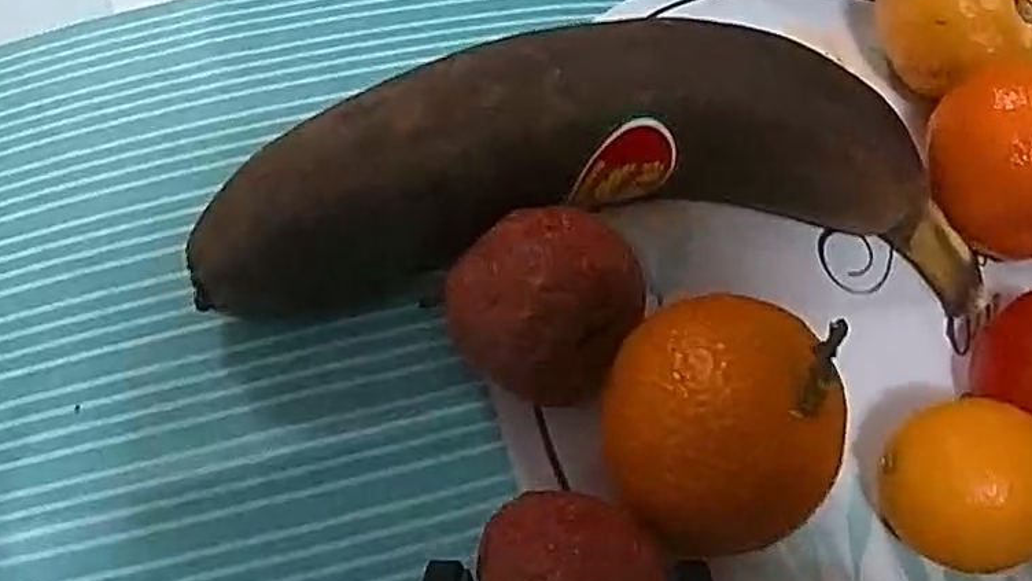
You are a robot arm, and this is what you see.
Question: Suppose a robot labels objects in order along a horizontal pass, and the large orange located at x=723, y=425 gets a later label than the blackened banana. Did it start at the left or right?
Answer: left

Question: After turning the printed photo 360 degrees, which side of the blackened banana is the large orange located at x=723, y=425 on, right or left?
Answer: right

